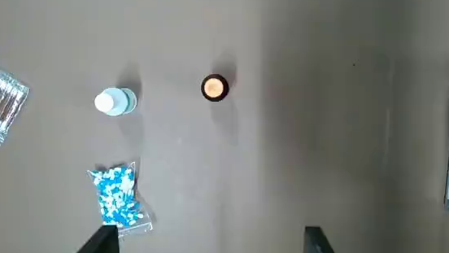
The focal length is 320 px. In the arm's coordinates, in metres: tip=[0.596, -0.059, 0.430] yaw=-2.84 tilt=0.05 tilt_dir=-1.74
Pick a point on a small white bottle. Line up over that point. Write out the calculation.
Small white bottle: pixel (115, 102)
Spot straight below the gripper: (224, 136)
Offset right in the image ≈ -0.170 m
Offset up in the image ≈ 0.063 m
Image right, in the arm's axes = (cos(yaw), sin(yaw)) = (cos(-2.84), sin(-2.84)) = (-0.955, -0.297)
Image up, in the arm's axes = (-sin(yaw), cos(yaw)) = (0.297, -0.955)
Move = offset right × image right + offset up × image up = -0.170 × (-0.955, -0.297) + 0.063 × (0.297, -0.955) = (0.181, -0.010) m
New position = tip + move = (0.596, -0.059) + (0.181, -0.010) = (0.777, -0.069) m
Length of the move = √(0.181² + (-0.010)²) = 0.181 m
Lined up already (within 0.02 m)? 0.181 ≥ 0.02, so no
